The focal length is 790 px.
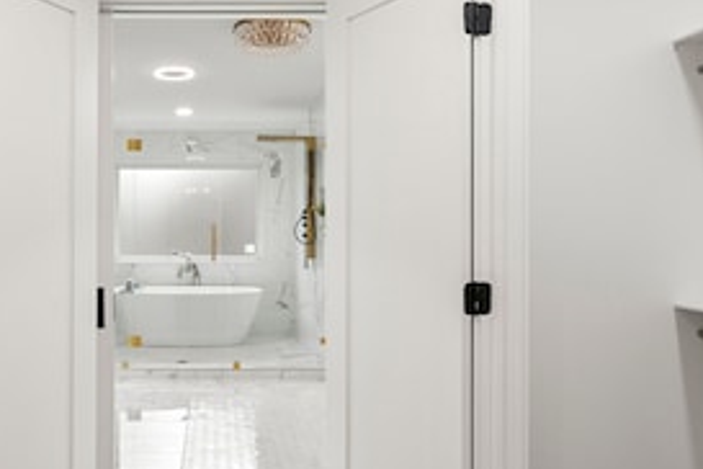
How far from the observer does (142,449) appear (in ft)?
14.4

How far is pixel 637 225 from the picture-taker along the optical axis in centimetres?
317

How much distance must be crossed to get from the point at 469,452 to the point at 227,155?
6.63 m

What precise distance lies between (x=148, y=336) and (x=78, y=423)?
5.30 metres

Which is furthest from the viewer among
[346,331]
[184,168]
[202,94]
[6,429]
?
[184,168]

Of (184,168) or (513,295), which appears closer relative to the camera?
(513,295)

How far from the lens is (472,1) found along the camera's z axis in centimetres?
234

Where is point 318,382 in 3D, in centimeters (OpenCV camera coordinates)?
(-31, 124, 657)

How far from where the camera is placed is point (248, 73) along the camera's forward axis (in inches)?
241

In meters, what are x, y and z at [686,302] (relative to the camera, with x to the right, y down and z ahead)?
(1.19, 0.26, 3.15)

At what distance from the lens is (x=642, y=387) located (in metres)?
3.16

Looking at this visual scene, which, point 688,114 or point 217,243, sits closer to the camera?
point 688,114

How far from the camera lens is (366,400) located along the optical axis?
8.80 feet

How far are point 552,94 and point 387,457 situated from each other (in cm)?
149

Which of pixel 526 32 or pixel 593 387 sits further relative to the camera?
pixel 593 387

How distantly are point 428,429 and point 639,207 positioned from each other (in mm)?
1306

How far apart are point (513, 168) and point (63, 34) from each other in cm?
152

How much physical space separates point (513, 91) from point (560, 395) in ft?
4.28

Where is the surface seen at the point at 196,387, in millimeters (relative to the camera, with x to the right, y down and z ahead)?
(-1263, 1241, 6208)

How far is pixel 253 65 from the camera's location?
5871 mm

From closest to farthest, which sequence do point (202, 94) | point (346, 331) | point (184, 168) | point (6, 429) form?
1. point (6, 429)
2. point (346, 331)
3. point (202, 94)
4. point (184, 168)

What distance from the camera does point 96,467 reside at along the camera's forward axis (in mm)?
2848

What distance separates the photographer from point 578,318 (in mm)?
3124
